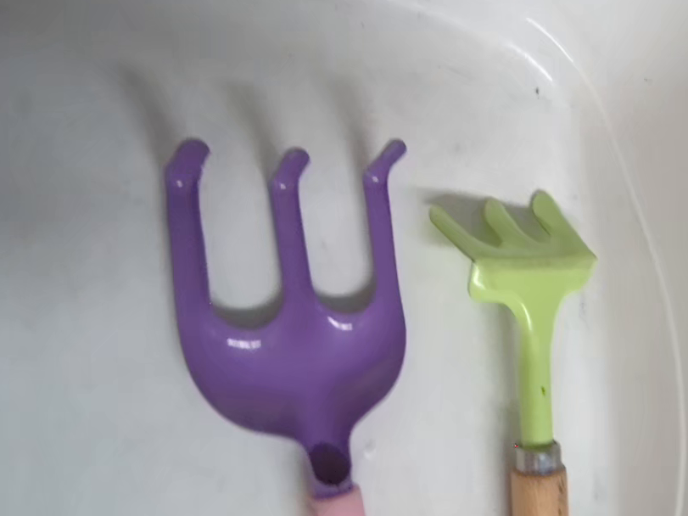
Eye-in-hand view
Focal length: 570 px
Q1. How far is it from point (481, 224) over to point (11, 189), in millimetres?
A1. 149 millimetres

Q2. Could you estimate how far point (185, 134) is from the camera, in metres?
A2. 0.200 metres

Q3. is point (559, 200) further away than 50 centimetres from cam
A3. nope

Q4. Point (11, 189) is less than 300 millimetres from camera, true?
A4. yep

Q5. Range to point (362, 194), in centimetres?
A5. 21.8 centimetres

